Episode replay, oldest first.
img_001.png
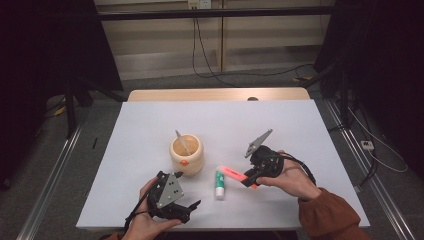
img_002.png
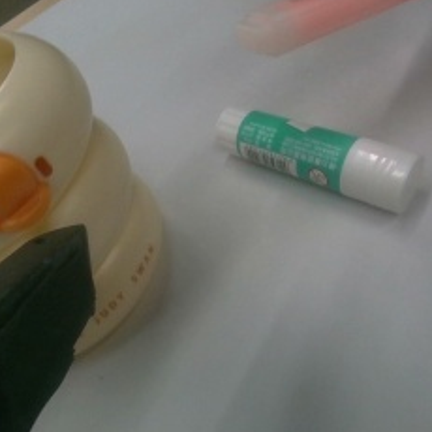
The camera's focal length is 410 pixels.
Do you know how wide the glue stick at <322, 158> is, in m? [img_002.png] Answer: 0.025m
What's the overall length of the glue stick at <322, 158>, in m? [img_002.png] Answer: 0.101m
